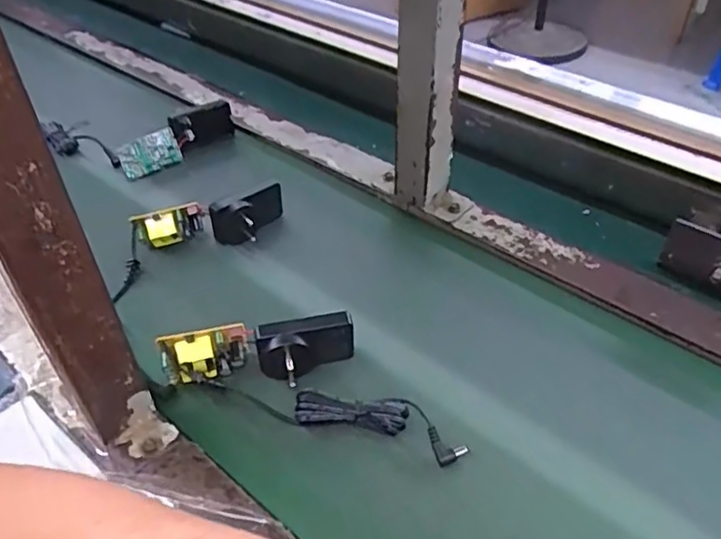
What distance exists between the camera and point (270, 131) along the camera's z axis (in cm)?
74.2

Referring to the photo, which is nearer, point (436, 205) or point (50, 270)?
point (50, 270)

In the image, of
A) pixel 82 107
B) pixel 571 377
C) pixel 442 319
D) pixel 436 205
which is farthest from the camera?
pixel 82 107

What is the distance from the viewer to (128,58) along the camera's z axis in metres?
0.91

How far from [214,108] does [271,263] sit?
26.3cm

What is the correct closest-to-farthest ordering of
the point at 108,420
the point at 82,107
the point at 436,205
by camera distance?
the point at 108,420 < the point at 436,205 < the point at 82,107

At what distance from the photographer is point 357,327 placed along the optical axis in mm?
489

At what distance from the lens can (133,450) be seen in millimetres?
409

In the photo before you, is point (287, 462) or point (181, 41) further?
point (181, 41)

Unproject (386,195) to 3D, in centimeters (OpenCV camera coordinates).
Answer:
(2.7, -7.6, 63.9)

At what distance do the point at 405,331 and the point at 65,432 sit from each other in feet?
0.85

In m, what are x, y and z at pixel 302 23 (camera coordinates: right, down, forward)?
(-0.074, -0.314, 0.793)

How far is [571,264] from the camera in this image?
54.6cm

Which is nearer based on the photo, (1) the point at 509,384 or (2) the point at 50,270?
(2) the point at 50,270

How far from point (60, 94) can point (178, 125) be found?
304 millimetres

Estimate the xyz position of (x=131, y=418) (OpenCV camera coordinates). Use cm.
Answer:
(-15.4, 10.0, 41.9)

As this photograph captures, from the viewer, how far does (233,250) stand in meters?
0.58

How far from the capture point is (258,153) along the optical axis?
27.71 inches

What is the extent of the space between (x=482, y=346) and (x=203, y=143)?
0.44 metres

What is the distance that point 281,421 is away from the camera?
1.406 ft

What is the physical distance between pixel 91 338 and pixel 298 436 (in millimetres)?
150

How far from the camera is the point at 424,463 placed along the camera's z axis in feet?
1.34
